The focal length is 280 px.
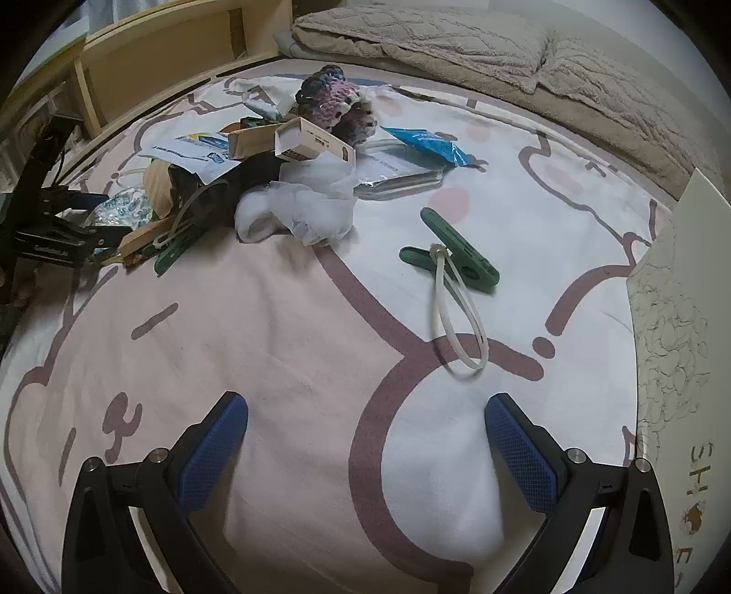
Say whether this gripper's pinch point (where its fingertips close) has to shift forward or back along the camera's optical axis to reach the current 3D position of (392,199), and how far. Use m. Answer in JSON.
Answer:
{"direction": "forward", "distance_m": 0.044}

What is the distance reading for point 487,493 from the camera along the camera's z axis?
8.6cm

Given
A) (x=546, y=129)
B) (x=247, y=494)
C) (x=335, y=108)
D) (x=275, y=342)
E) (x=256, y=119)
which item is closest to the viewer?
(x=247, y=494)

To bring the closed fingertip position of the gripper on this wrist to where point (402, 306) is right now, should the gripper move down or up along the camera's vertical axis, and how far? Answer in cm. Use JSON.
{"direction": "up", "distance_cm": 4.2}

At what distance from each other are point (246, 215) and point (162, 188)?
85 mm

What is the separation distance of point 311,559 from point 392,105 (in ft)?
1.291

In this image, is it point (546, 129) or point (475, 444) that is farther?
point (546, 129)

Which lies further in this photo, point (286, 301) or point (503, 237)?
point (503, 237)

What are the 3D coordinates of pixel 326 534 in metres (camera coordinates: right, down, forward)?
(-0.015, 0.075, 0.077)

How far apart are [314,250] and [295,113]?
13.3cm

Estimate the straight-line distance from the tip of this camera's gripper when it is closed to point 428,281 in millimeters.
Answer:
62

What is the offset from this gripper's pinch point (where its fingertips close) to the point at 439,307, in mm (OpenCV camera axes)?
(32, -42, 1)

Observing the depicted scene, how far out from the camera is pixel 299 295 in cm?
13.0

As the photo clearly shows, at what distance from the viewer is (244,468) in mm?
88

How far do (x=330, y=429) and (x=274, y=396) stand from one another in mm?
26

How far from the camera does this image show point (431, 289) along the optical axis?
13.5 cm

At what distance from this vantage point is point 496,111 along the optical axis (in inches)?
9.78

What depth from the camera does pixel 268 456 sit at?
9.1cm

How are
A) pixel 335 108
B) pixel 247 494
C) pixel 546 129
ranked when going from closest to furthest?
pixel 247 494, pixel 335 108, pixel 546 129

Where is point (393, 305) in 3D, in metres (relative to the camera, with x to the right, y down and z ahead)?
(0.011, -0.006, 0.129)

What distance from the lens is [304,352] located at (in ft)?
0.377

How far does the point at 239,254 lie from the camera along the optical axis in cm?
14.5

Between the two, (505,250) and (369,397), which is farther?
(505,250)

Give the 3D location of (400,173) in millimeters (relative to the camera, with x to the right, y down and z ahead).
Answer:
(22, -101, 178)

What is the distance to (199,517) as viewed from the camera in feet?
0.244

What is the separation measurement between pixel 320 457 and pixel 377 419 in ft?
0.084

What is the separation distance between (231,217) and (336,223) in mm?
81
